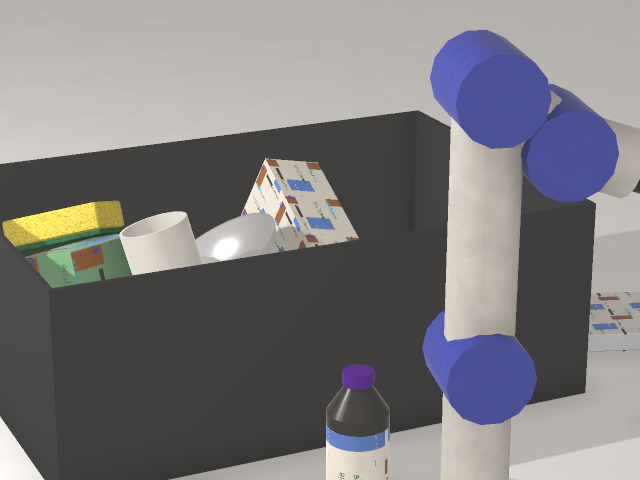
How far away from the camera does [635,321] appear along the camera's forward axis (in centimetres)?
211.6

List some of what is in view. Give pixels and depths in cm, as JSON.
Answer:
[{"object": "bottle", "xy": [357, 429], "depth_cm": 169.3}]

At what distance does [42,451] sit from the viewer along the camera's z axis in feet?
5.82

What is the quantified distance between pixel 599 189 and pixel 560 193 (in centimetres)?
3.4

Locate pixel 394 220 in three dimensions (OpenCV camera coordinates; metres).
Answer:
(0.094, -0.025, 2.277)

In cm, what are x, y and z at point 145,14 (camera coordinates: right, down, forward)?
(-36.3, -46.9, 374.2)

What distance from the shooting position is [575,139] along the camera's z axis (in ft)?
4.88

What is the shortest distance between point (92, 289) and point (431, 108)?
146.5 cm

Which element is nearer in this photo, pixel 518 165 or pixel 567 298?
pixel 518 165

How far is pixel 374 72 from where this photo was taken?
3.29 m

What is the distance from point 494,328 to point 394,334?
0.32 meters

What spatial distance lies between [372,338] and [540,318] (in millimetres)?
201

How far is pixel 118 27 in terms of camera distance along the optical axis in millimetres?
3630

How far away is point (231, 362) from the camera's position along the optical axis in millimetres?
1775

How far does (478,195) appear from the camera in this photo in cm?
149.4

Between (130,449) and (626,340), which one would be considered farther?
(626,340)

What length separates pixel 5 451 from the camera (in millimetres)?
1843

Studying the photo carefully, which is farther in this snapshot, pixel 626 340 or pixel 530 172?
pixel 626 340
